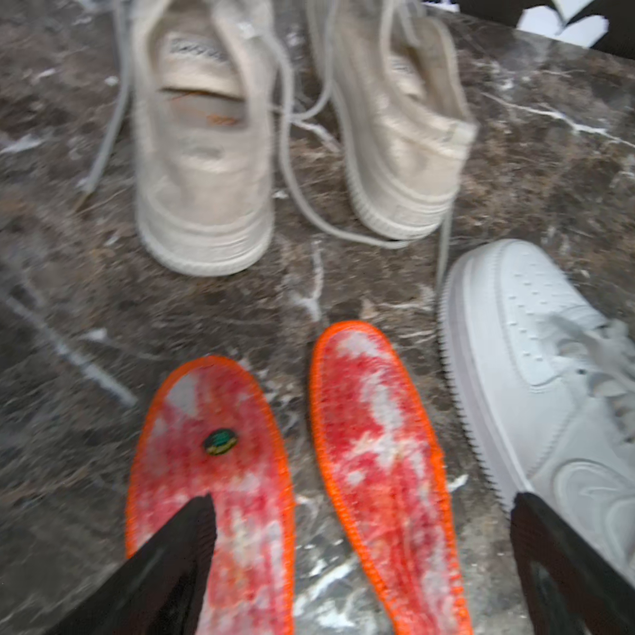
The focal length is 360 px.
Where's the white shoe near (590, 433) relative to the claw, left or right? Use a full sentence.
In the photo, the white shoe near (590, 433) is found to the right of the gripper.

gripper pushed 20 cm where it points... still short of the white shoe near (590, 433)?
No

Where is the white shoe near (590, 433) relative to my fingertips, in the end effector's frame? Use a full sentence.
Using the gripper's own axes, the move from the fingertips to the white shoe near (590, 433) is 12.6 cm to the right, 5.6 cm down and 8.1 cm forward.

